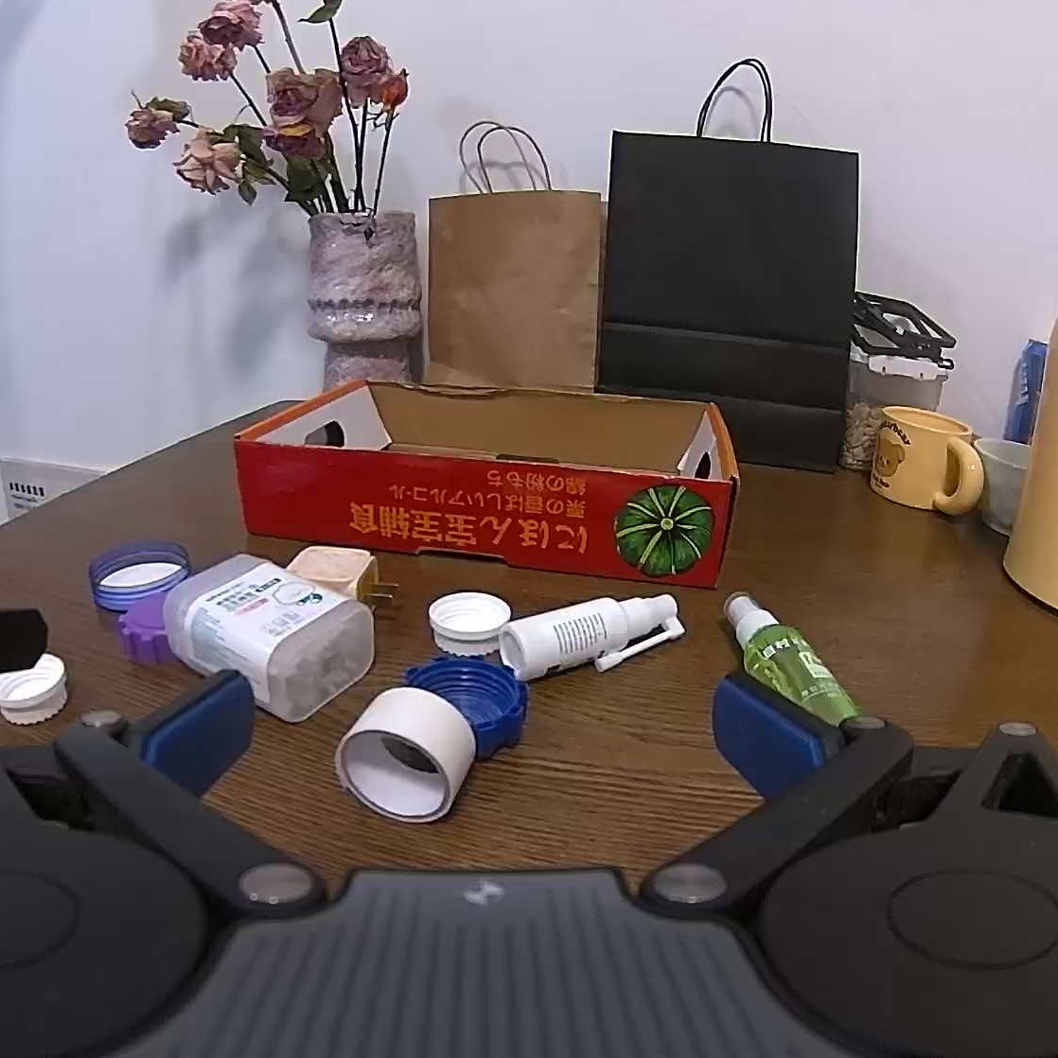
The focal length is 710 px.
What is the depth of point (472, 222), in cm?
74.7
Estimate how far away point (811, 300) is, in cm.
60.6
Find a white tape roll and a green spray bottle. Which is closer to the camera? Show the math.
White tape roll: at (407, 756), depth ≈ 24.2 cm
Green spray bottle: at (780, 658), depth ≈ 29.2 cm
Depths: 24.2 < 29.2
Answer: white tape roll
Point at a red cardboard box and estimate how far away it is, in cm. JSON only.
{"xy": [617, 487], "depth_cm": 40.3}
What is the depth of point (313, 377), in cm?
92.7
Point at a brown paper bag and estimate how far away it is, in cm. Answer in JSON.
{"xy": [512, 287], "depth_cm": 74.1}
